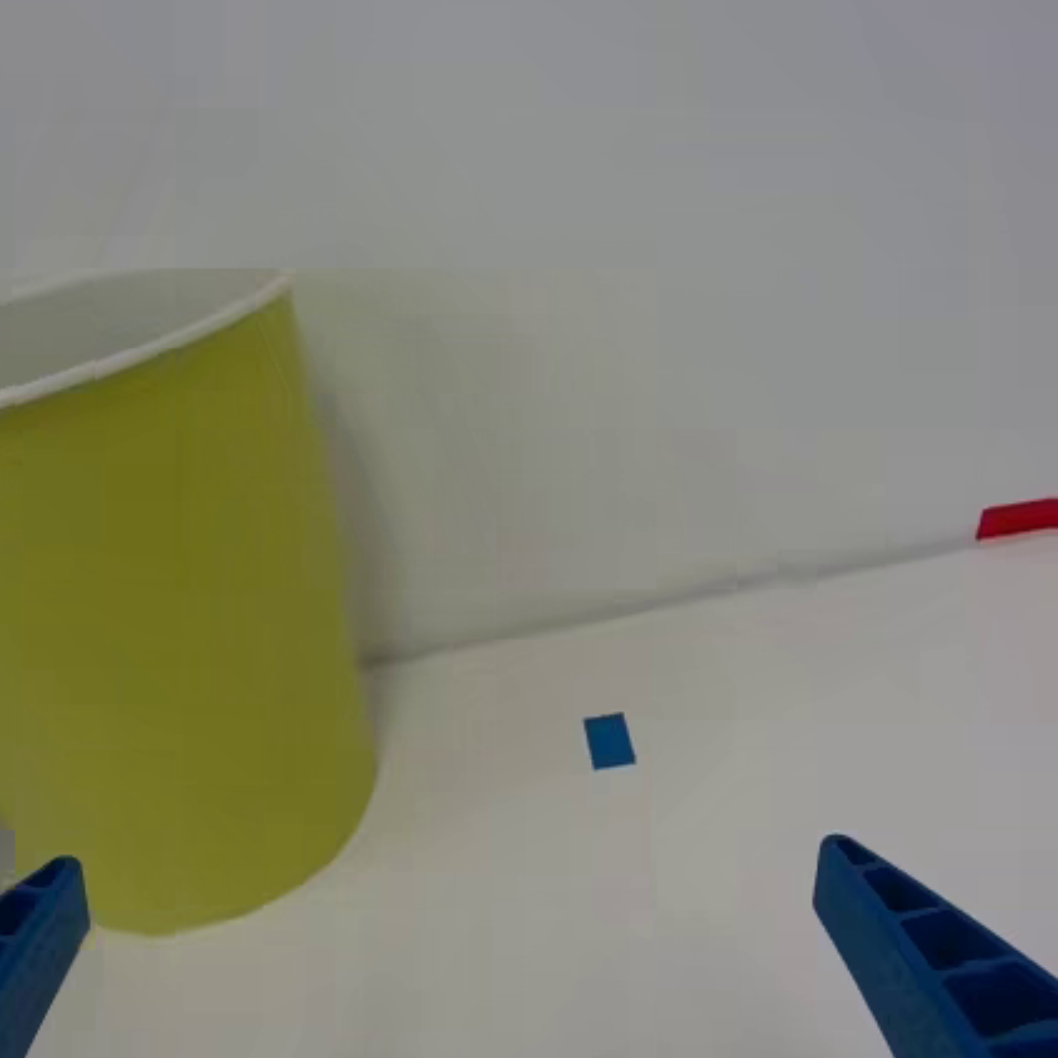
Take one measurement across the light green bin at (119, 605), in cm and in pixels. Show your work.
Actual size ≈ 28.5 cm
Edge pixels: (54, 289), (154, 933)
Size in the image = √((154 - 54)² + (933 - 289)²) = 652 px
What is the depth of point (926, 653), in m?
0.465
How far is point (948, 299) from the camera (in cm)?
47.5
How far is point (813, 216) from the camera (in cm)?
45.3
